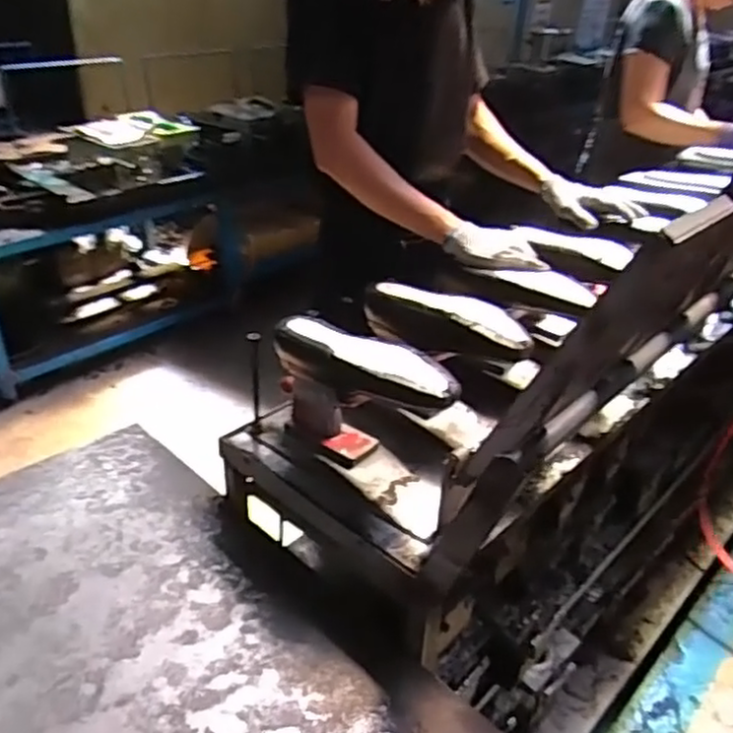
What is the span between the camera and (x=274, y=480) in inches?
39.03

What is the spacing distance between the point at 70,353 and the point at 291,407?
190.0 cm

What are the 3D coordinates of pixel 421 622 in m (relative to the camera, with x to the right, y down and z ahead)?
(0.065, 0.303, 0.839)

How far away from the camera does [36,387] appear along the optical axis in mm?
2587

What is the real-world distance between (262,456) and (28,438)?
1683mm

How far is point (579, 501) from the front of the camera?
1.259 metres

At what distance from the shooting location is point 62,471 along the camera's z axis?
43.56 inches

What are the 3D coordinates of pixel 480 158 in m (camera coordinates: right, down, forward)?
(0.233, -0.426, 1.447)

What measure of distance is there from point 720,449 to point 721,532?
229mm

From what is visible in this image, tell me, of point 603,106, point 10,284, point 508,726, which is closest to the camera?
point 508,726

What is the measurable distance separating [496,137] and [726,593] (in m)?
1.340

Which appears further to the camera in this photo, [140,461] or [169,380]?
[169,380]

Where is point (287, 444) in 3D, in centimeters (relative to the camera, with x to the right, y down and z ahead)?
(-11.6, 11.4, 103.1)

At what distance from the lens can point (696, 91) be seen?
6.121 ft

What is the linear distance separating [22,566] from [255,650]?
342 mm

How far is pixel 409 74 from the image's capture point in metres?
1.279

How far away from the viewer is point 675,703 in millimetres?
1617

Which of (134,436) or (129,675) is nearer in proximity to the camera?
(129,675)

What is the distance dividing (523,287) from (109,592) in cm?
75.4

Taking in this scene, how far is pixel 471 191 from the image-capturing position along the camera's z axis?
1.489 meters

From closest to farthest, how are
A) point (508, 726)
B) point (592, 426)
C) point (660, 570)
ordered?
point (592, 426) → point (508, 726) → point (660, 570)

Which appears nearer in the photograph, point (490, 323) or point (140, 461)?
point (490, 323)

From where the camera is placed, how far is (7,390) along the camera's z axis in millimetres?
2401
